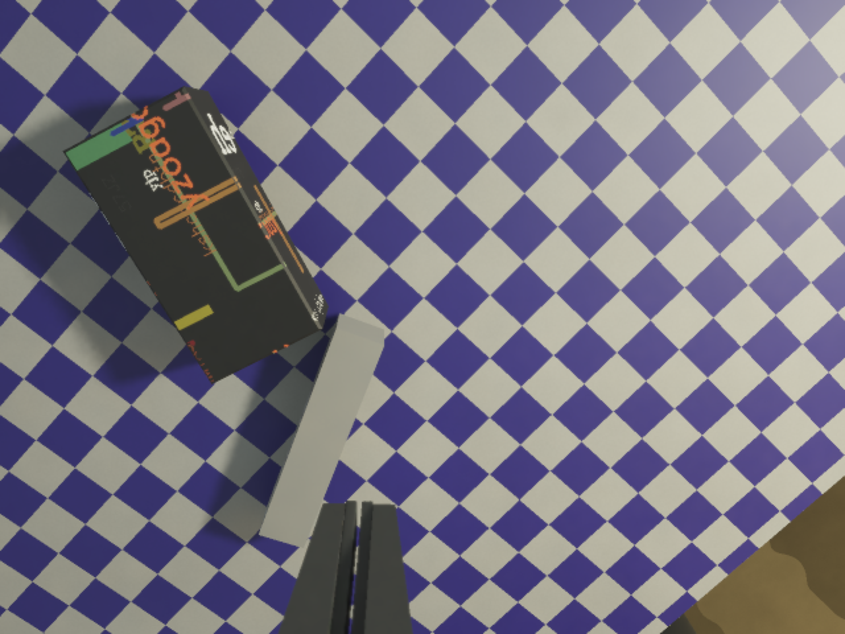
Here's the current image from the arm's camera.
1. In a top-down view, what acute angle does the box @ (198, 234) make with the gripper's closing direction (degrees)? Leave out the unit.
61
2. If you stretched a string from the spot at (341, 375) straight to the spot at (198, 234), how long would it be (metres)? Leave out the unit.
0.059
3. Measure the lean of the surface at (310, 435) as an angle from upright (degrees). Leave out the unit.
90
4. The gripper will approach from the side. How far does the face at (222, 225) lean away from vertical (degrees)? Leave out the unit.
90
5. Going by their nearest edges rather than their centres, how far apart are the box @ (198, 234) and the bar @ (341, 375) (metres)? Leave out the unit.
0.004
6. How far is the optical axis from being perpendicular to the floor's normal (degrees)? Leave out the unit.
74
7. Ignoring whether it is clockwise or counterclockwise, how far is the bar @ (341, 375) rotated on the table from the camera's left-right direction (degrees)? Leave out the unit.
68
